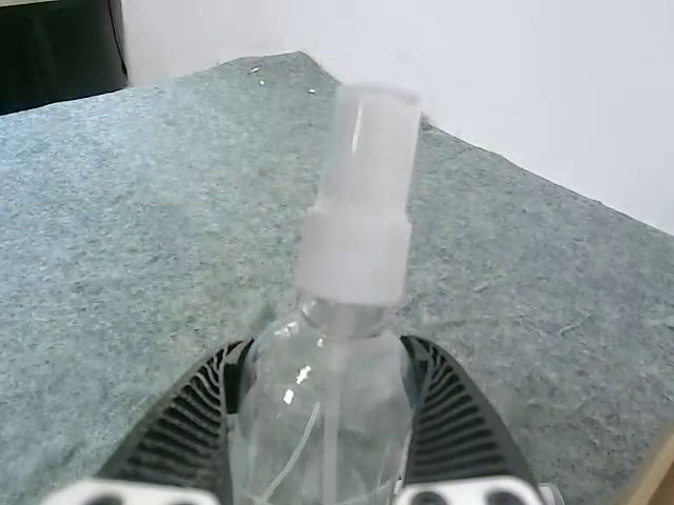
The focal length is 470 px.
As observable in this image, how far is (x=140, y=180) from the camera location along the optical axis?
1.270ft

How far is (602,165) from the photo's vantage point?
0.405m

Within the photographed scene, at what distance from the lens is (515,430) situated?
0.250 metres

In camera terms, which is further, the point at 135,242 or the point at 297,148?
the point at 297,148

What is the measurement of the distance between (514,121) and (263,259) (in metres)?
0.272

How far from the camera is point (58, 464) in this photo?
226 mm

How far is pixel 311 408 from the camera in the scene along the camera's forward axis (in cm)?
11.4

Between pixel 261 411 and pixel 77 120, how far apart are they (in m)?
0.442

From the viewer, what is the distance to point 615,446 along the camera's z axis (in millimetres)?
247

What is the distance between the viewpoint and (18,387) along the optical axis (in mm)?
254

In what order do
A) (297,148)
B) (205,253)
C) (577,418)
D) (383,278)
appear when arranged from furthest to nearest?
(297,148), (205,253), (577,418), (383,278)

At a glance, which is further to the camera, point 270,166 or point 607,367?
point 270,166

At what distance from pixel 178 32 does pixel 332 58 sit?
347mm

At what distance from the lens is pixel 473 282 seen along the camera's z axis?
1.069ft

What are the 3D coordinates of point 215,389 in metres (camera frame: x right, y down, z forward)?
(-0.028, 0.029, 0.103)

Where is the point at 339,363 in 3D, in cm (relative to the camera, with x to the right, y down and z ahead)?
(-0.2, 2.6, 11.3)

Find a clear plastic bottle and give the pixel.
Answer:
(353, 242)

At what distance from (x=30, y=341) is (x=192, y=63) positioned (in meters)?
0.613
